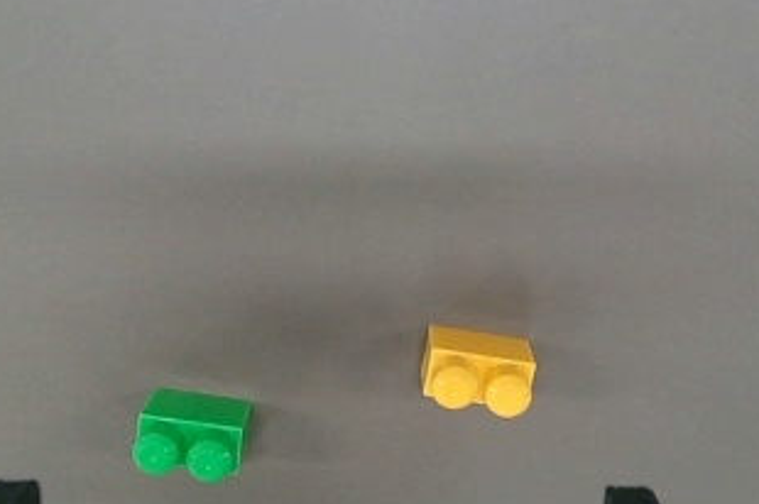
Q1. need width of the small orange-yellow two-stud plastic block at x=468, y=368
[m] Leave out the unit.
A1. 0.041

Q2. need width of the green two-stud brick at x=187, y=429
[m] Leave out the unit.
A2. 0.064

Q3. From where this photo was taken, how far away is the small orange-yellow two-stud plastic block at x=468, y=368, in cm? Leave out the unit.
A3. 55.4

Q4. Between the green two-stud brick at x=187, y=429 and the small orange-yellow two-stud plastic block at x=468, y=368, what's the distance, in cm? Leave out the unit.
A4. 17.0

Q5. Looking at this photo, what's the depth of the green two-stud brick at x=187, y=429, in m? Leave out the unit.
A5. 0.560

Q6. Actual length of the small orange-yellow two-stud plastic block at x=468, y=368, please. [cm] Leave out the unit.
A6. 6.2

